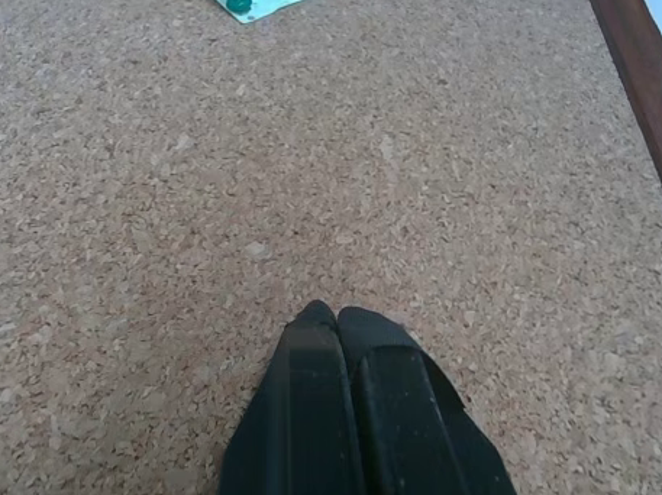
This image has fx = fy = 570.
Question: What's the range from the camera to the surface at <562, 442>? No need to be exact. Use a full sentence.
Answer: The range from the camera to the surface at <562, 442> is 4 in.

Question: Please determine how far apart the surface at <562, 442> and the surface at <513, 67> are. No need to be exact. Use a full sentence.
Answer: A straight line from the surface at <562, 442> to the surface at <513, 67> would be 5 in long.

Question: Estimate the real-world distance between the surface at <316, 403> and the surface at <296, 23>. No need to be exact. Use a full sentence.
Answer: The surface at <316, 403> and the surface at <296, 23> sit about 5 in from each other.

